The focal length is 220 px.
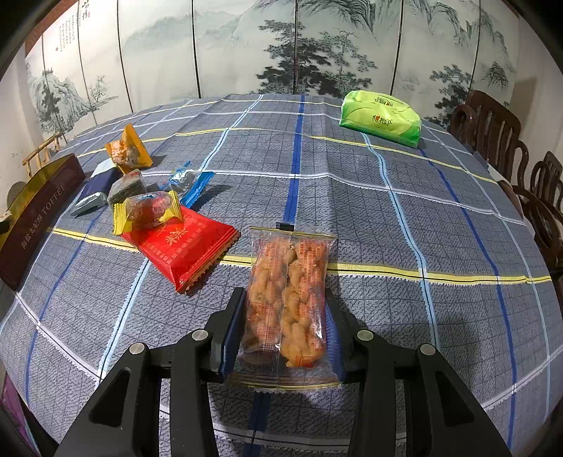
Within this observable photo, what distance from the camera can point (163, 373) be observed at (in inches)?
2.43

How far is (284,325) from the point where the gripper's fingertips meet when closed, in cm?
2.9

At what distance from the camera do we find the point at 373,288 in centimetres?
13.2

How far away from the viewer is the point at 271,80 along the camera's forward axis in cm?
81.9

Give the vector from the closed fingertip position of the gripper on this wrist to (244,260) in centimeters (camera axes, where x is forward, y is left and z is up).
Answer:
(1.7, 2.7, 2.1)

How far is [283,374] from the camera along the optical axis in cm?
9.0

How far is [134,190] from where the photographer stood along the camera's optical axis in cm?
15.3

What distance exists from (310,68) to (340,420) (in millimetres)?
1106

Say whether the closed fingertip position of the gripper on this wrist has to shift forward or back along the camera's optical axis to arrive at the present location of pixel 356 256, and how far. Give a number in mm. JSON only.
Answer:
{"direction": "forward", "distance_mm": 19}

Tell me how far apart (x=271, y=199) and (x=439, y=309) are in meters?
0.163

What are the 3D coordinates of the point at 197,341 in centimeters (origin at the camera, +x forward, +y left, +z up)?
(7.3, 3.3, -4.0)

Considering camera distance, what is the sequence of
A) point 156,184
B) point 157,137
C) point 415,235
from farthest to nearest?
point 157,137
point 156,184
point 415,235

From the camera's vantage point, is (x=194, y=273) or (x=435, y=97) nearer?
(x=194, y=273)

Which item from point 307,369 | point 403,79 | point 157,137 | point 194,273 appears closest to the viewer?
point 307,369

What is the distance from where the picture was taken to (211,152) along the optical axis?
0.820 feet

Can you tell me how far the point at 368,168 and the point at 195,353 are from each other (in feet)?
0.801

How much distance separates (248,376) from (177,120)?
1.504 feet

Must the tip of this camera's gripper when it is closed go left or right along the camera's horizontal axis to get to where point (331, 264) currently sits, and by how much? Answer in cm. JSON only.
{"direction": "right", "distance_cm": 3.2}

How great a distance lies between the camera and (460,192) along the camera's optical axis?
21.5cm

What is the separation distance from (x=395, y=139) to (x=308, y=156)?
16.8cm

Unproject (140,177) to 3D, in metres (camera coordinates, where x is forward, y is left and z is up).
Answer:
(0.161, 0.129, 0.055)

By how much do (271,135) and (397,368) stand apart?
11.69 inches

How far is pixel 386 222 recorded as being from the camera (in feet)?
0.565

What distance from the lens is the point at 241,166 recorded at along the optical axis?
22.5cm

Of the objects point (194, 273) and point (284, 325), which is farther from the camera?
point (194, 273)

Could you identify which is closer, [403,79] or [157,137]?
[157,137]

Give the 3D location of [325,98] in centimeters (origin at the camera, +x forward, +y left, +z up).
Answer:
(44.6, -10.6, 34.4)
